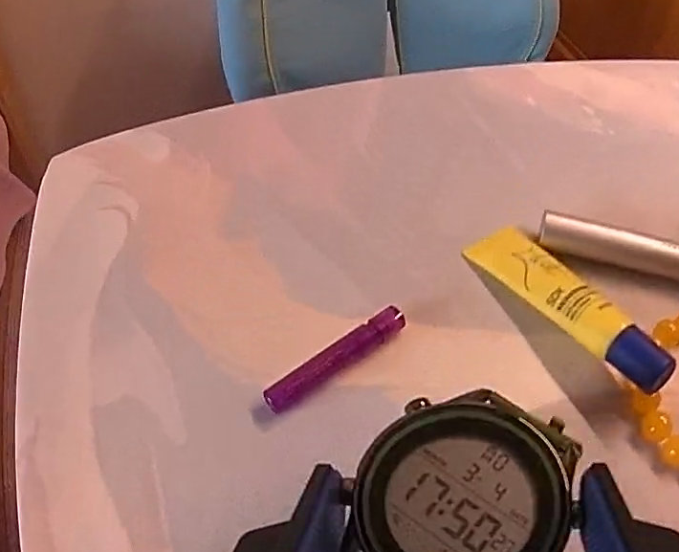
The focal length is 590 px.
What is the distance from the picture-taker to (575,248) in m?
0.234

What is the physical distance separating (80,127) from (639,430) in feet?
3.698

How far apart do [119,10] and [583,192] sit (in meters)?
0.929

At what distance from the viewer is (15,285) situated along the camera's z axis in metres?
0.820

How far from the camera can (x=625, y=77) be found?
0.337 m

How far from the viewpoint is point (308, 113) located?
0.314 m

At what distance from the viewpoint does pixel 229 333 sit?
22.9 cm

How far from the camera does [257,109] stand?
1.046 ft

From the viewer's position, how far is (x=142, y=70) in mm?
1015

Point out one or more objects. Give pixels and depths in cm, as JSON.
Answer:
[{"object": "green digital watch", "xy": [466, 507], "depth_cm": 11.0}]

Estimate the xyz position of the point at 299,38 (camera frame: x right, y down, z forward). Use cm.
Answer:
(-5.4, -26.9, 63.3)

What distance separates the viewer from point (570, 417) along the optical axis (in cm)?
19.6

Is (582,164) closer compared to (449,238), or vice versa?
(449,238)

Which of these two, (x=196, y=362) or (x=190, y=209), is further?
(x=190, y=209)

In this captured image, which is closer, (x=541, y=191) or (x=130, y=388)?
(x=130, y=388)

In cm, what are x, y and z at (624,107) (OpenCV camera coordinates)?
(16.7, -10.6, 31.5)

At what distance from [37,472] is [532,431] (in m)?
0.183

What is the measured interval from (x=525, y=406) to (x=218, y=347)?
0.388ft
